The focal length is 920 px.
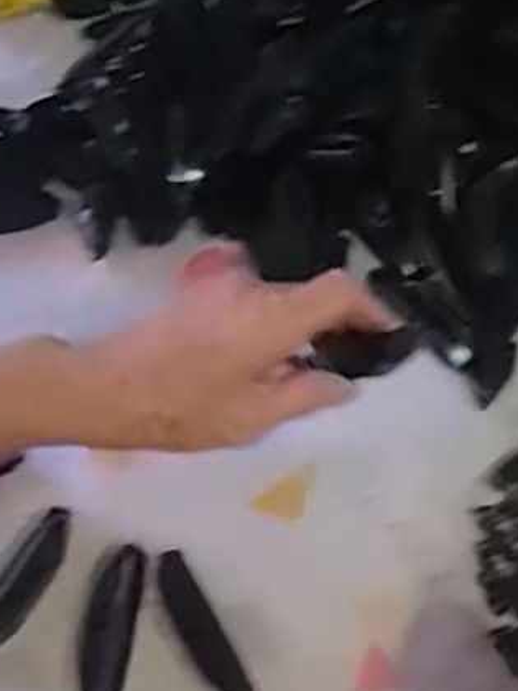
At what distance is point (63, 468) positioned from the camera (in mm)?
476

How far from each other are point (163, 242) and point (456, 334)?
176 millimetres

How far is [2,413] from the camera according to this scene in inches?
14.62

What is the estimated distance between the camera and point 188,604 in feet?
1.39

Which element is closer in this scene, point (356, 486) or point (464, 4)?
point (356, 486)

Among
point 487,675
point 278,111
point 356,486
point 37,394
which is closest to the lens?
point 37,394

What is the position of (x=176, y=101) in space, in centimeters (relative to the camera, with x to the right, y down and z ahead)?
(-4.8, -14.6, 55.8)

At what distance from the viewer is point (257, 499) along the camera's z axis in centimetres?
46.6

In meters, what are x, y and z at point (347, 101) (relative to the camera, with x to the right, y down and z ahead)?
(0.048, -0.131, 0.493)

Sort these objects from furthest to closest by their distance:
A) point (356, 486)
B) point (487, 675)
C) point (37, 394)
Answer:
point (356, 486), point (487, 675), point (37, 394)

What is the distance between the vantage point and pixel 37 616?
43.5 cm

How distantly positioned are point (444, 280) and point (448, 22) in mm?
149

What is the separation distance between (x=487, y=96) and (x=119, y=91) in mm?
214

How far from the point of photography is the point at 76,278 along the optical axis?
0.54 metres

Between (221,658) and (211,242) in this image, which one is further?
(211,242)

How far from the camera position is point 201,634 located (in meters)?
0.41

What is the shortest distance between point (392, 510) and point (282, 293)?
0.14 m

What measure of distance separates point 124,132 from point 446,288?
0.636ft

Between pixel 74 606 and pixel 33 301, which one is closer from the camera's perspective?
pixel 74 606

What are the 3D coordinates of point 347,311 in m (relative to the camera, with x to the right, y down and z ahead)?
(0.038, -0.014, 0.386)

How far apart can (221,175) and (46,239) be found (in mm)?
109

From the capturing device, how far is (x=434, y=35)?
1.675 ft

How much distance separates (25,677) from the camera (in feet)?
1.39
